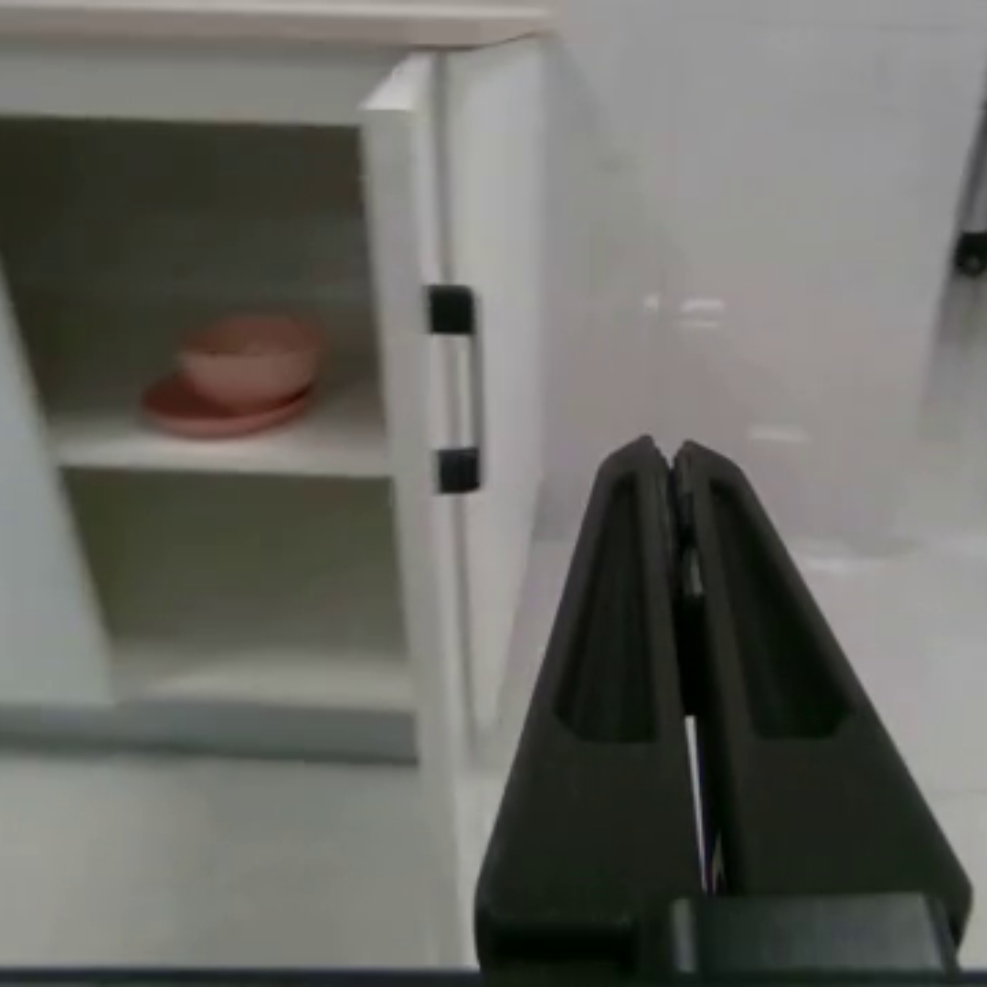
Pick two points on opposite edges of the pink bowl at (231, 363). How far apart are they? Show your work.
True size ≈ 12.7 cm
Endpoints: (182, 363), (319, 363)
Size in the image = 319 − 182 = 137 px
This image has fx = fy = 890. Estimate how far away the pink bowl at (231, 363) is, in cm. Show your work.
Depth = focal length × true size ÷ size in the image = 890 × 12.7 ÷ 137 = 82.5 cm
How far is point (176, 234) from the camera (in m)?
1.144
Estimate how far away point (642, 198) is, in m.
1.246
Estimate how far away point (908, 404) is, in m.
1.373
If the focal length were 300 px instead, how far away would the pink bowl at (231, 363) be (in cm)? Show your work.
Depth = focal length × true size ÷ size in the image = 300 × 12.7 ÷ 137 = 27.8 cm
